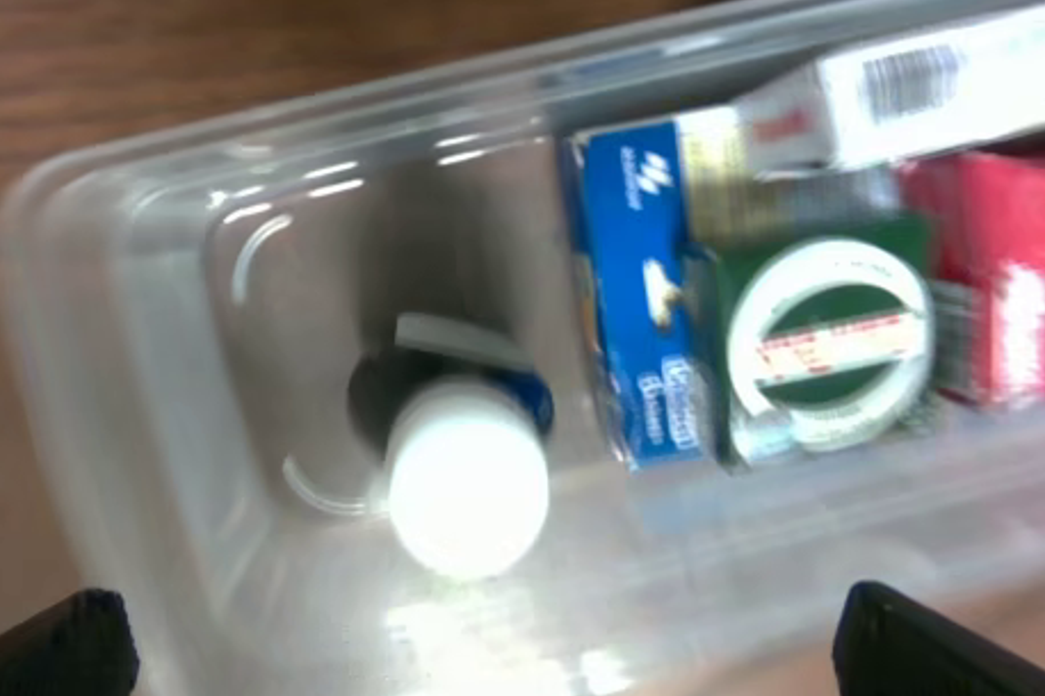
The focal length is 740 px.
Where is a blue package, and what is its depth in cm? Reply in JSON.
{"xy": [621, 163], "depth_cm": 20.9}
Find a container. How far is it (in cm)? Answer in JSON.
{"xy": [220, 247], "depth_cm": 23.6}
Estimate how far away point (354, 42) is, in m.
0.23
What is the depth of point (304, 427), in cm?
24.8
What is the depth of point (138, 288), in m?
0.18
